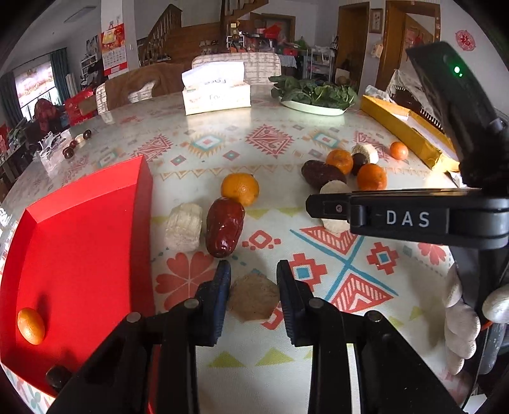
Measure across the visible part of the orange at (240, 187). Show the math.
Real size ≈ 3.3 cm
Edges: (223, 179), (258, 195)
Size in pixels = √((258 − 223)² + (195 − 179)²) = 38 px
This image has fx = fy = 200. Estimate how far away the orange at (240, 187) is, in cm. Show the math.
Depth = focal length × real size / size in pixels = 200 × 3.3 / 38 = 17.4 cm
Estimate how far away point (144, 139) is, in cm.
29.5
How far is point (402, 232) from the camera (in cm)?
6.7
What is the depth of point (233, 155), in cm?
24.5
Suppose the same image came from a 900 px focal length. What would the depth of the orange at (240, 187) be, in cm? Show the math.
Depth = focal length × real size / size in pixels = 900 × 3.3 / 38 = 78.2 cm
